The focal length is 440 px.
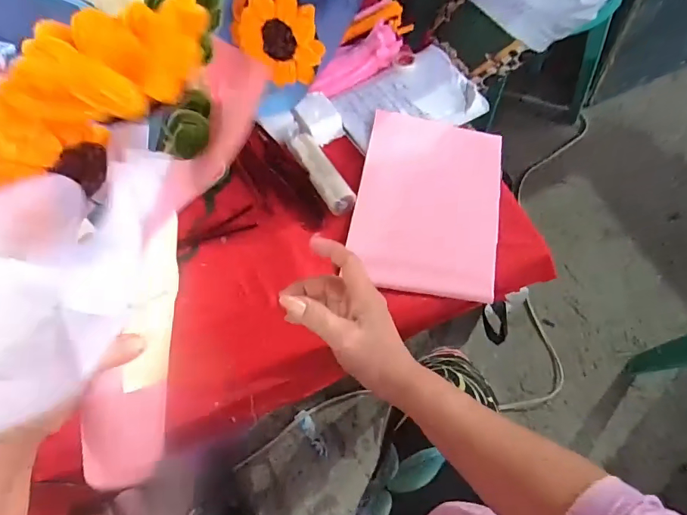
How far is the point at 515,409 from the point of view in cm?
92.2

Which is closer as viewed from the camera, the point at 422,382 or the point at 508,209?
the point at 422,382

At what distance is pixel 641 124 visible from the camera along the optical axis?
122.5cm

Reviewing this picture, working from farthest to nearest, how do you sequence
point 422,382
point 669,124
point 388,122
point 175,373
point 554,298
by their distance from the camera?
point 669,124, point 554,298, point 388,122, point 175,373, point 422,382

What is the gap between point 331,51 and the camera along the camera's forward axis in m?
0.641

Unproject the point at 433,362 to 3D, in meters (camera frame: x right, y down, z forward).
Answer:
(0.102, 0.120, 0.490)

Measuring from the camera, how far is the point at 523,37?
2.473 ft

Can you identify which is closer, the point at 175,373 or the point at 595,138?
the point at 175,373

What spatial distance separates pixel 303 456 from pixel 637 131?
1.245 metres

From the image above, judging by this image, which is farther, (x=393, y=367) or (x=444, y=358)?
(x=444, y=358)

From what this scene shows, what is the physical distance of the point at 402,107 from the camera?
62.8 centimetres

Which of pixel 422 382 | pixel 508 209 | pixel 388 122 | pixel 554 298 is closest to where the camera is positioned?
pixel 422 382

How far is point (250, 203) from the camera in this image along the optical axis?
1.879ft

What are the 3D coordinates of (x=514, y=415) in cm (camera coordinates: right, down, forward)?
(37.0, 34.1, 91.5)

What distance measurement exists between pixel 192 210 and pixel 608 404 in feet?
2.917

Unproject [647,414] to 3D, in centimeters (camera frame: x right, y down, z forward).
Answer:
(61.3, 31.6, 84.7)

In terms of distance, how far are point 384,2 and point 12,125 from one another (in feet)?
2.046

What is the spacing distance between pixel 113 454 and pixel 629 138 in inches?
56.43

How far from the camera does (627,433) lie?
2.816 ft

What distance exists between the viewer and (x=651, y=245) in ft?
3.759

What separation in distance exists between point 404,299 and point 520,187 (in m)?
0.785

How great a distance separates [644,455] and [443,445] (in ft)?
2.601

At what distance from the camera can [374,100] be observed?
0.635 meters
